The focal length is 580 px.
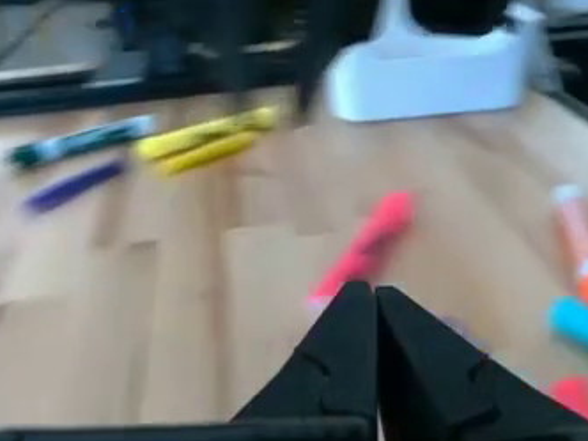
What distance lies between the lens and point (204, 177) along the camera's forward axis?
43.9cm

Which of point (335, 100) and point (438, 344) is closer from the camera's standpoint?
point (438, 344)

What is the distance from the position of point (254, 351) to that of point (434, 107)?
0.305m

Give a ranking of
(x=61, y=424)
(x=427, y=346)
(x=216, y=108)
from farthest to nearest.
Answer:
(x=216, y=108) > (x=61, y=424) > (x=427, y=346)

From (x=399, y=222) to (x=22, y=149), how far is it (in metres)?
0.317

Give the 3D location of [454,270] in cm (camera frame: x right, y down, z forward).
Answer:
(9.0, 2.8, 32.0)

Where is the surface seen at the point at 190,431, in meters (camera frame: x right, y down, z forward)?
(-0.007, 0.014, 0.038)

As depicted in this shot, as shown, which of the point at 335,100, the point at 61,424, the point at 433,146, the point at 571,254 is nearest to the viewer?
the point at 61,424

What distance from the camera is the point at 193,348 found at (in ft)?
0.935

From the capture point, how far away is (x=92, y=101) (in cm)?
59.2

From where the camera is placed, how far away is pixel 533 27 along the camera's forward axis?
478 mm

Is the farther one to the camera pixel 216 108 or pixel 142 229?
pixel 216 108

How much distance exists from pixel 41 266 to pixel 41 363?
88 mm

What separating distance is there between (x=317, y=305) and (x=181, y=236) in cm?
12.1

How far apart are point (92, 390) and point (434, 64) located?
0.358m

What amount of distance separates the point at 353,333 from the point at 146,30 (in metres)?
0.568

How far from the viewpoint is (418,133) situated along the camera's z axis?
479mm

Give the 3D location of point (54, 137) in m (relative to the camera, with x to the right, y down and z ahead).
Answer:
(-0.217, -0.076, 0.529)

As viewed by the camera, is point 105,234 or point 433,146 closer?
point 105,234

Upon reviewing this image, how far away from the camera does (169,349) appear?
0.936 ft

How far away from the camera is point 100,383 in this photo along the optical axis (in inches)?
10.62

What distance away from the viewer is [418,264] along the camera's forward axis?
326 millimetres

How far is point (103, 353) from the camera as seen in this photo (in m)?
0.287
